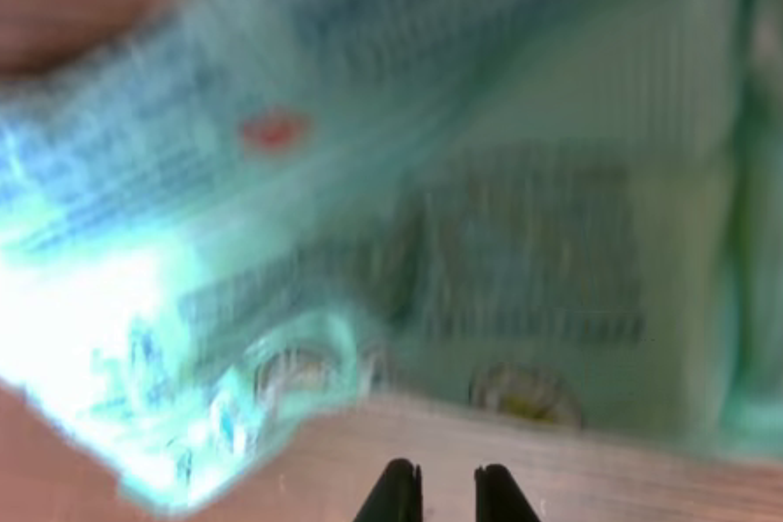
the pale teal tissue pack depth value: 75 mm
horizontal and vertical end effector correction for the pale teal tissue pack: 1 mm left; 51 mm up
